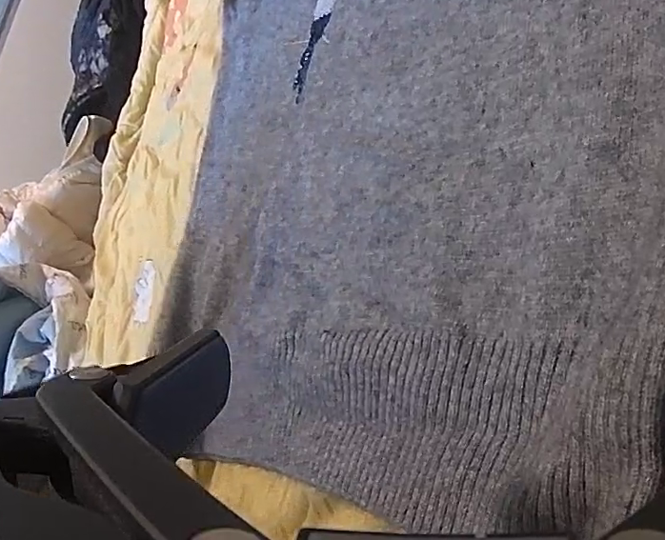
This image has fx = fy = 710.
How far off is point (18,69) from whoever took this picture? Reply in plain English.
Roughly 2.260 m.
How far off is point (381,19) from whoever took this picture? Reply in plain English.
Roughly 0.296 m.
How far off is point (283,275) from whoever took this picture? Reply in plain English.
Roughly 0.322 m.
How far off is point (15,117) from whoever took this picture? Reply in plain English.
Roughly 2.256 m.
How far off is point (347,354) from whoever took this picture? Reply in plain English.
Roughly 0.253 m.
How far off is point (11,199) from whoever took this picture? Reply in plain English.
Roughly 1.113 m.
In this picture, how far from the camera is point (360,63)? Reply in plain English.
Close to 0.304 m.
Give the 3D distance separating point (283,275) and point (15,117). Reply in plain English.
approx 2.274 m
